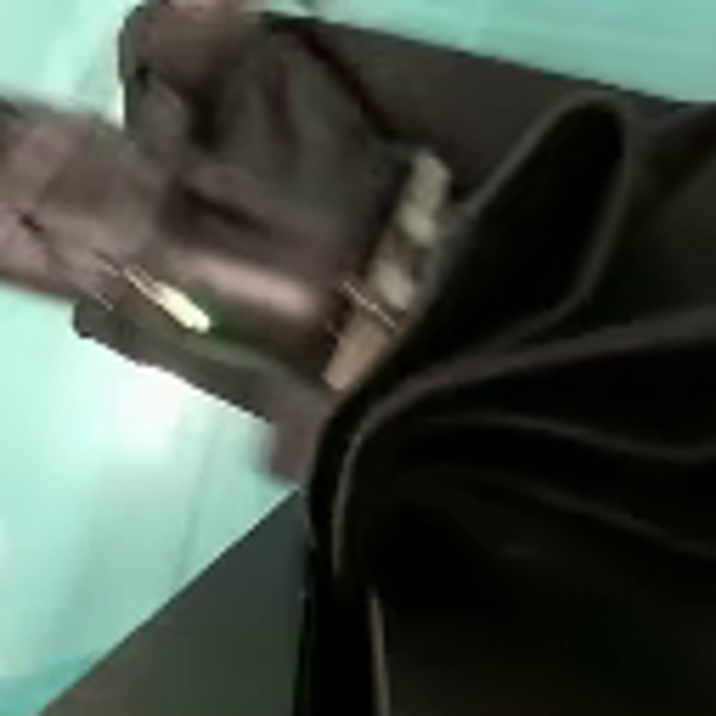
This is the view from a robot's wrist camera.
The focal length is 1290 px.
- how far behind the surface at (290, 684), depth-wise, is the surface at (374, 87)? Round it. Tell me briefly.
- Around 33 centimeters, I think.
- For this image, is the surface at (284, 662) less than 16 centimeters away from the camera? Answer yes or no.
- yes
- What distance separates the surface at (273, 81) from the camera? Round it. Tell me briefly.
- The surface at (273, 81) sits about 43 centimeters away.
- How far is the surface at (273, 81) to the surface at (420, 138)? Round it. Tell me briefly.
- About 5 centimeters.
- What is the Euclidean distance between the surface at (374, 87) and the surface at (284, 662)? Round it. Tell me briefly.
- About 35 centimeters.
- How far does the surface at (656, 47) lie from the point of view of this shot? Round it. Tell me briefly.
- I'd estimate 48 centimeters.
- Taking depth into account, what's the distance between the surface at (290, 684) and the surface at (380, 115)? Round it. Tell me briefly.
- About 35 centimeters apart.
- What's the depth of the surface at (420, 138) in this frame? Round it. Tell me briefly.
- The camera is 43 centimeters from the surface at (420, 138).
